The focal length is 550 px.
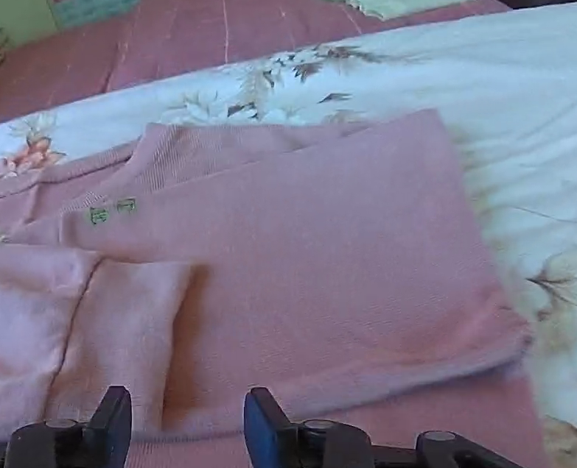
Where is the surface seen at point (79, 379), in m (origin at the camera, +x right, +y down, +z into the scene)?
(-0.090, 0.063, 0.222)

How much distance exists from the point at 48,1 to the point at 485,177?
93.08 inches

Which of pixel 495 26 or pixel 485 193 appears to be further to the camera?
pixel 495 26

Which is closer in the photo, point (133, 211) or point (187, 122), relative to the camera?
point (133, 211)

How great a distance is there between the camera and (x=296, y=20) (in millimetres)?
1242

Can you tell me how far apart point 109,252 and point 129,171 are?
8.2 cm

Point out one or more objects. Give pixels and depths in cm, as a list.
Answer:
- pink cover (189, 25): 134.9 cm
- sweater (322, 290): 24.5 cm
- folded sleeve cuff (145, 319): 24.6 cm

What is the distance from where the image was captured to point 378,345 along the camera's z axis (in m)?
0.217

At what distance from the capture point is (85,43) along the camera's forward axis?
162.1 cm

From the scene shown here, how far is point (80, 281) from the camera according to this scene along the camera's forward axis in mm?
264

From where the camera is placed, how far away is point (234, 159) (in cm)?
34.5

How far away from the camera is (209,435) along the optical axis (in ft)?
0.649

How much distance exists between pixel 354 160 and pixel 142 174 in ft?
0.446

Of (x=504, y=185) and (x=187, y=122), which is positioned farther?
(x=187, y=122)

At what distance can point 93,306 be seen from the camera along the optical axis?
0.831ft

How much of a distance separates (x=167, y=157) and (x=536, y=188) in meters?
0.230

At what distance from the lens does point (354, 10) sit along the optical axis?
1.238 metres

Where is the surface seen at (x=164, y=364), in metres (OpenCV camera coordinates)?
(-0.052, 0.056, 0.226)
